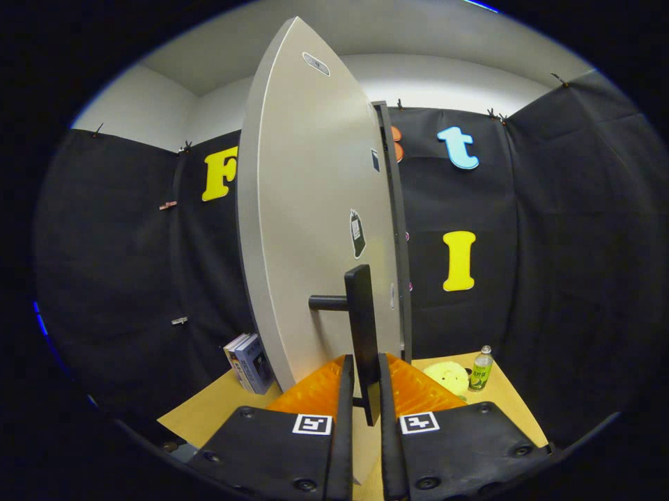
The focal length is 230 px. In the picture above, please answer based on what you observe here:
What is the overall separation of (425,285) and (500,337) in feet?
1.85

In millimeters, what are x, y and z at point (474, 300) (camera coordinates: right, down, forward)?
(652, 267, 902)

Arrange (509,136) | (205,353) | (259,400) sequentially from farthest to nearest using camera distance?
(205,353), (509,136), (259,400)

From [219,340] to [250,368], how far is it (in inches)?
20.28

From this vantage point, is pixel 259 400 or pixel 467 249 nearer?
pixel 259 400

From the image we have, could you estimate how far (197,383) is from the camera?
0.89 metres

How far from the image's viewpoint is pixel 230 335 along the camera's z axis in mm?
1014

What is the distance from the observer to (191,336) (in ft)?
3.31

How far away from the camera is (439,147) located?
2.899 feet

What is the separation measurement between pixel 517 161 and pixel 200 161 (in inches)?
65.75

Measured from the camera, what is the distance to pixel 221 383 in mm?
721

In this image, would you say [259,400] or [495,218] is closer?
[259,400]

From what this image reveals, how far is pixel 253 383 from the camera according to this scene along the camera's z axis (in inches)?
25.23

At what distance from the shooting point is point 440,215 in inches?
35.91

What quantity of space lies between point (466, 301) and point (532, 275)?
359mm

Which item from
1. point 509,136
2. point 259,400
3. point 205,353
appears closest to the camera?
point 259,400

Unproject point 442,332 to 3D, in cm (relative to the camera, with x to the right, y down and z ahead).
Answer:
(51.0, 45.2, 94.0)

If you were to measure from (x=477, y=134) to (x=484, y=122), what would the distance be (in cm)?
13.8

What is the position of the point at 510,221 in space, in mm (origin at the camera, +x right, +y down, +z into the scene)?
(822, -171, 841)

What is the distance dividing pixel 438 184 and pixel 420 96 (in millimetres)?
627

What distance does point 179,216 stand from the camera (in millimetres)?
1065

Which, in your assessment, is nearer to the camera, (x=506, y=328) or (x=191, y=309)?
(x=506, y=328)

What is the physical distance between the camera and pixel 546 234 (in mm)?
656
